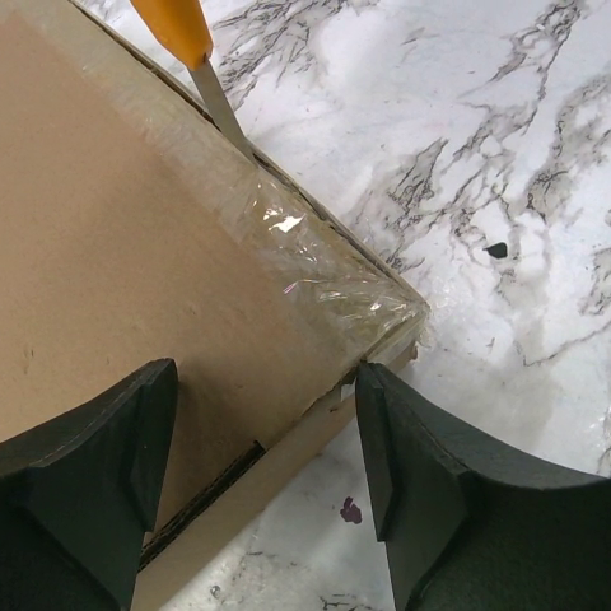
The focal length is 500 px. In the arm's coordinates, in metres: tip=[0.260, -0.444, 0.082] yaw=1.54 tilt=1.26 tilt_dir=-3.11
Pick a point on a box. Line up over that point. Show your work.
Box: at (75, 232)
Spot straight below the gripper: (266, 375)
Gap right in the image ~ -0.073 m
Gap up in the image ~ 0.057 m
Image right, in the arm's axes = (cos(yaw), sin(yaw)) = (cos(1.54), sin(1.54)) = (0.031, 1.000)
Image up, in the arm's axes = (-sin(yaw), cos(yaw)) = (-1.000, 0.031)
Move = gap right * image right + gap up * image up = -0.073 * (0.031, 1.000) + 0.057 * (-1.000, 0.031) = (-0.059, -0.071) m
Target = tip + move = (0.260, -0.444) + (-0.059, -0.071) = (0.201, -0.515) m
Length of the move = sqrt((-0.059)**2 + (-0.071)**2) = 0.092 m
Lined up before the move (within 0.02 m)? 0.092 >= 0.02, so no
